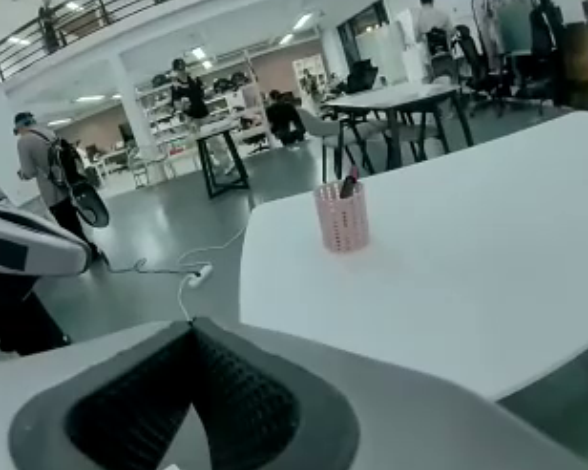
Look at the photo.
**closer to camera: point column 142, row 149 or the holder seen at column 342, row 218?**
The holder seen at column 342, row 218.

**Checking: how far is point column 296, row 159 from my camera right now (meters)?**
About 3.89 metres.

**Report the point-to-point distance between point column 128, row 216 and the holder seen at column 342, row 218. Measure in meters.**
About 3.50 metres.

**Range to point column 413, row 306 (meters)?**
About 0.39 metres.

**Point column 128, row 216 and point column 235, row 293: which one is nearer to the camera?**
Point column 235, row 293.

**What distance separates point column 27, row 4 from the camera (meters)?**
About 2.85 metres.

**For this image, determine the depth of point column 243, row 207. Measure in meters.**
About 2.84 metres.

